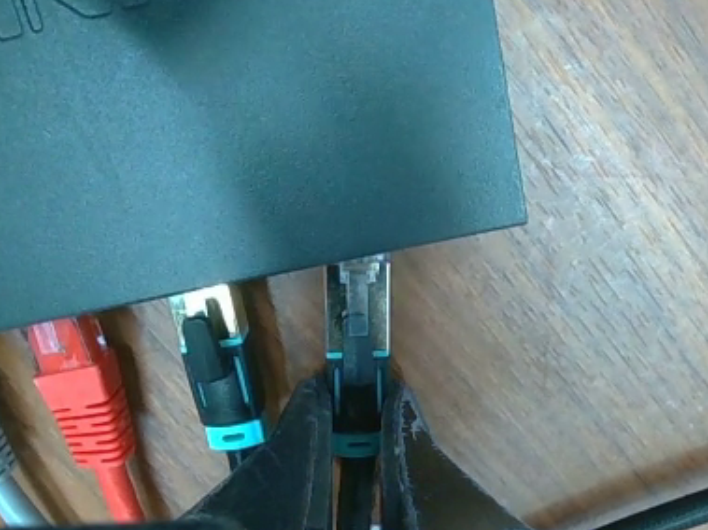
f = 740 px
The point at (169, 122) to the point at (8, 152), how far in centimetres? 2.6 centimetres
Report the depth value at the point at (73, 252). [centimetres] 11.8 centimetres
does the camera sit more than 5 centimetres from the point at (215, 146)
Reply YES or NO. YES
Camera distance of the point at (522, 34) in centimetres? 13.1 centimetres
Is the point at (8, 152) nearer than 20 centimetres to the camera or not? Reply YES or NO. YES
Is the camera closer to the point at (169, 122) than to the point at (116, 334)? Reply YES or NO. YES
Please tell me the depth of the point at (686, 241) as seen from the camera. [centimetres] 13.9 centimetres
